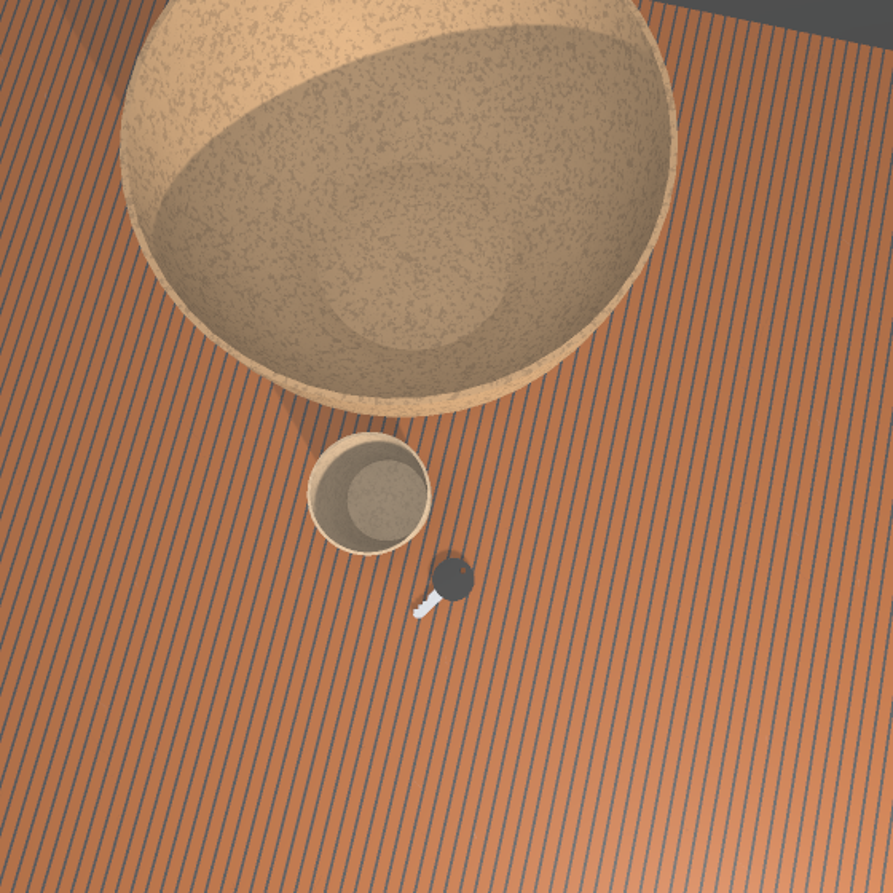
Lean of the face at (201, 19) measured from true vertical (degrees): 2
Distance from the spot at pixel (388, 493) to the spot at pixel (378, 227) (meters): 0.18
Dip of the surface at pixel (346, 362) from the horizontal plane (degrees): 47
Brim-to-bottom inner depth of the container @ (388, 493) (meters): 0.09
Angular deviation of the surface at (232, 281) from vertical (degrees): 29
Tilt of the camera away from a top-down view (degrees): 7
